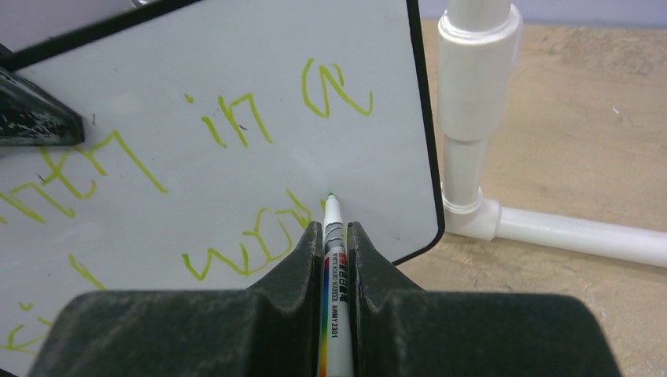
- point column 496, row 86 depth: 161 mm.
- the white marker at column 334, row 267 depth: 114 mm.
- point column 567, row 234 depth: 250 mm.
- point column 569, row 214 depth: 283 mm.
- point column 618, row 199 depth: 283 mm.
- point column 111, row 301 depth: 34 mm.
